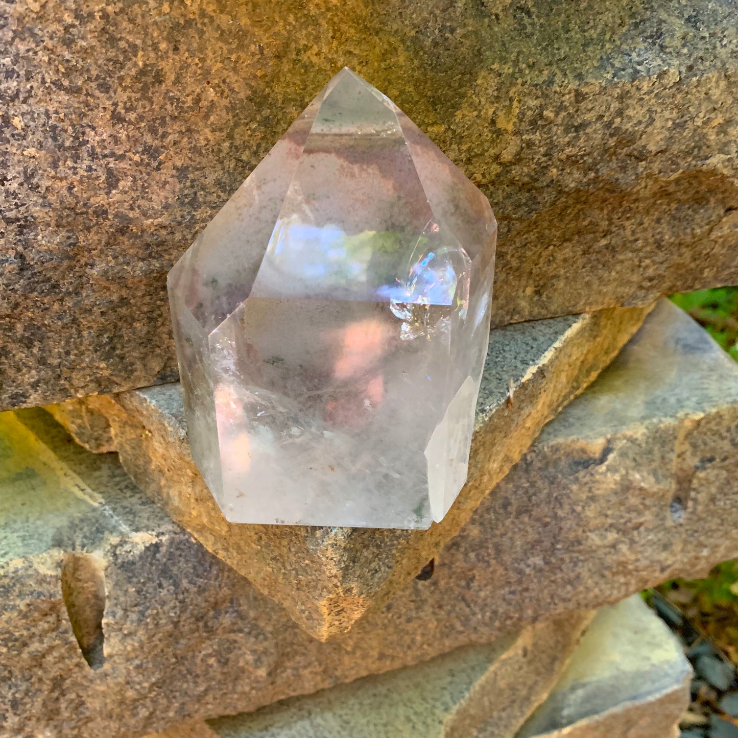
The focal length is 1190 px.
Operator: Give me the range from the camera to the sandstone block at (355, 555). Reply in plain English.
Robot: 32 centimetres.
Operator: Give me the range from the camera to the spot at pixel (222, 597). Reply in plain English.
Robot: 37 centimetres.
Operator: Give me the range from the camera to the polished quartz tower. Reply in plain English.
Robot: 27 centimetres.
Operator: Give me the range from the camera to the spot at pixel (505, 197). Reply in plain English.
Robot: 34 centimetres.
